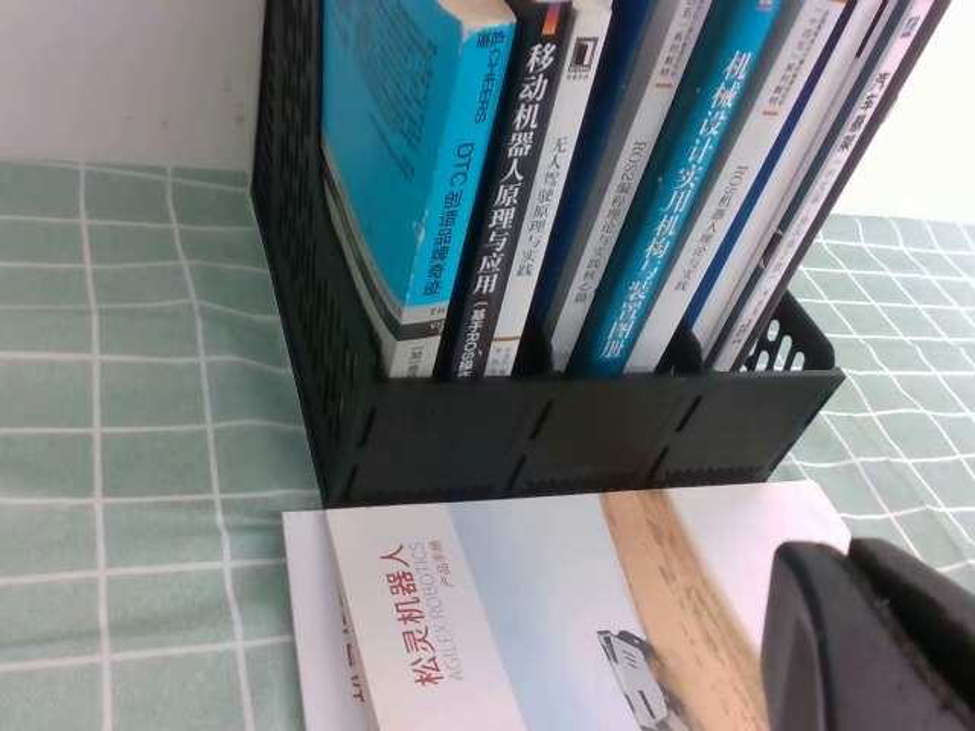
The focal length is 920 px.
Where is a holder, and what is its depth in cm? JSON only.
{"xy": [412, 440], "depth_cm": 40.9}
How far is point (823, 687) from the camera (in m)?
0.093
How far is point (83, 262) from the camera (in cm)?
52.5
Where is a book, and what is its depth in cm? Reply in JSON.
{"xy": [736, 29], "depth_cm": 31.8}
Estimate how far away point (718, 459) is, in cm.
50.6
